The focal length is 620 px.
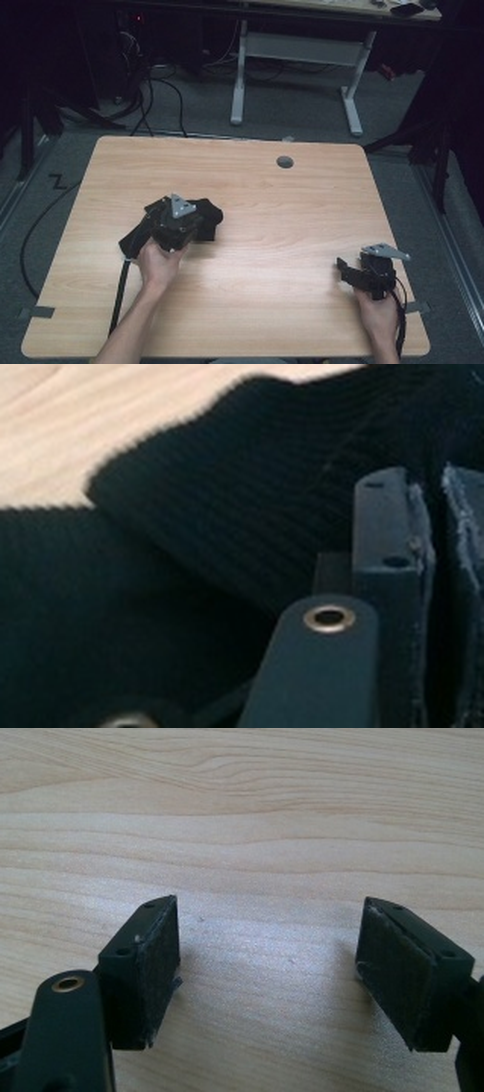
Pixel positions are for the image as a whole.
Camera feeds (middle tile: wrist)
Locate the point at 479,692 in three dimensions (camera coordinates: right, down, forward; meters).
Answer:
(0.031, 0.019, 0.079)

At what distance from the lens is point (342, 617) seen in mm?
74

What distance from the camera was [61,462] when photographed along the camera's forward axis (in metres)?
0.22

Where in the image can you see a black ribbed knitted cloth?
(230, 497)

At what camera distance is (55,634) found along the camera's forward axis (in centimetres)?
17.8

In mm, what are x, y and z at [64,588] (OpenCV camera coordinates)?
(-47, 11, 186)

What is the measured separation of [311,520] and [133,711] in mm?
71

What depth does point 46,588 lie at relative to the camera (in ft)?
0.61

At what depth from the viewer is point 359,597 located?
3.09 inches

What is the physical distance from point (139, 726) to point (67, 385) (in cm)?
19.3

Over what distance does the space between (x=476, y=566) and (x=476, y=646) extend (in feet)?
0.03

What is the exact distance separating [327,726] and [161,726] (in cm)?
1.6

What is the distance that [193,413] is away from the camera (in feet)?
0.71

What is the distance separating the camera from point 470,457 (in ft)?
0.38

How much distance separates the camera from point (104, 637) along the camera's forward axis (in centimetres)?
17.6
